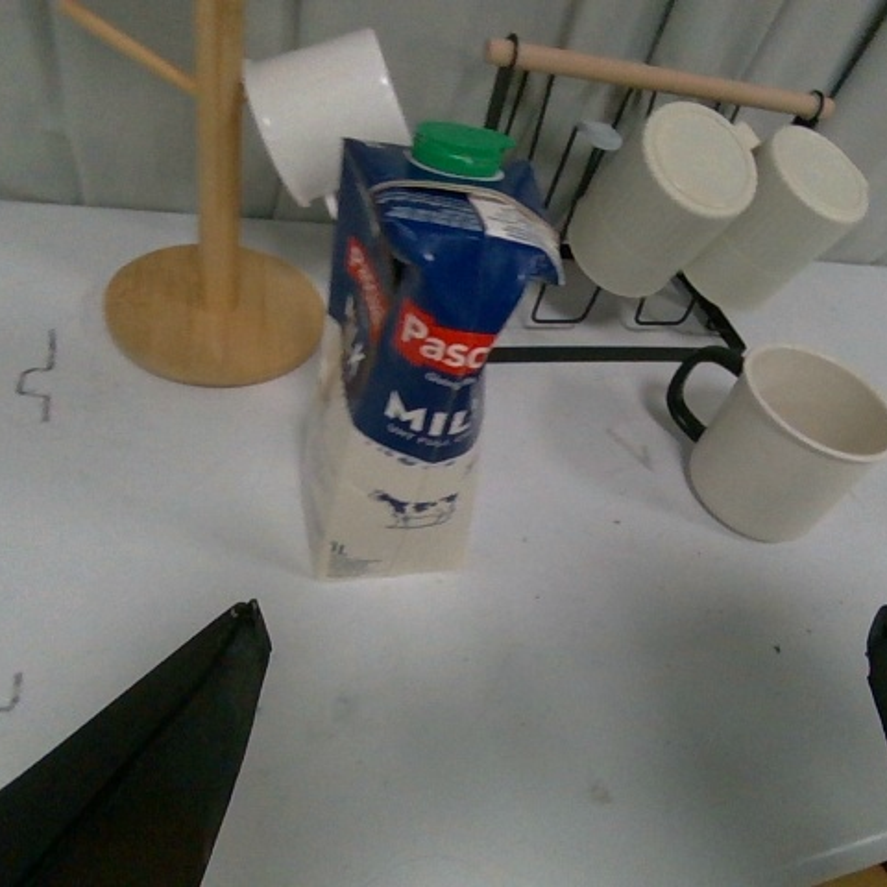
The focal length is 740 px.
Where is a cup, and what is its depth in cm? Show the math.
Location: (771, 466)
Endpoints: (696, 349), (838, 500)
Size in the image = √((838 − 696)² + (500 − 349)²) = 207 px
Actual size ≈ 11.7 cm
Depth = focal length × actual size ÷ size in the image = 740 × 11.7 ÷ 207 = 41.8 cm
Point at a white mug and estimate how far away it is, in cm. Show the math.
Location: (680, 180)
Endpoints: (586, 273), (732, 127)
Size in the image = √((732 − 586)² + (273 − 127)²) = 206 px
Actual size ≈ 11.6 cm
Depth = focal length × actual size ÷ size in the image = 740 × 11.6 ÷ 206 = 41.7 cm
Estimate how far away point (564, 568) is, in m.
0.393
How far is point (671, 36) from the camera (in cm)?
48.7
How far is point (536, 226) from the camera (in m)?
0.227
